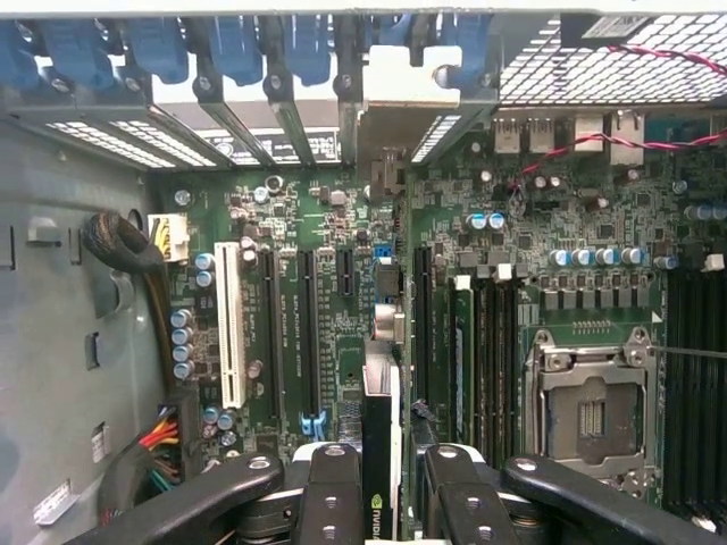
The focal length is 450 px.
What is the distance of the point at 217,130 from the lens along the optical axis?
6.51 inches

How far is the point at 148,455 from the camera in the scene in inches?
7.72

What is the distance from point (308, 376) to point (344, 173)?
0.111 meters

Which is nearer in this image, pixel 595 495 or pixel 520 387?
pixel 595 495

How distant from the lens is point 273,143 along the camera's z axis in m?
0.189

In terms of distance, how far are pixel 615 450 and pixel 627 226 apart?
0.416ft

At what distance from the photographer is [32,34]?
117mm

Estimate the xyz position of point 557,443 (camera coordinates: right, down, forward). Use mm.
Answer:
(109, 93, 250)

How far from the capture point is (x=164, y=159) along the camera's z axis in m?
0.204

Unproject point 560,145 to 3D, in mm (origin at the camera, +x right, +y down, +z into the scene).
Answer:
(102, -68, 228)

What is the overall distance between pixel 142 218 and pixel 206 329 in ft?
0.217

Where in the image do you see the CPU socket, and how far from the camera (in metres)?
(591, 421), 0.250 metres

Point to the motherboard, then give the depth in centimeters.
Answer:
(342, 227), 24.0 centimeters

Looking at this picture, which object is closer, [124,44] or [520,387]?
[124,44]

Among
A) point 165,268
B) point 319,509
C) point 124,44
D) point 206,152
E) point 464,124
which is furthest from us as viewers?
point 165,268

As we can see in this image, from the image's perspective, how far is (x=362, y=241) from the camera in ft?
0.792

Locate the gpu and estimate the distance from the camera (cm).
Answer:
[381,426], 12.0 cm

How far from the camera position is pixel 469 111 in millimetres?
142

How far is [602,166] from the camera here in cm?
22.1

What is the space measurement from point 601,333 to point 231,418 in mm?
209
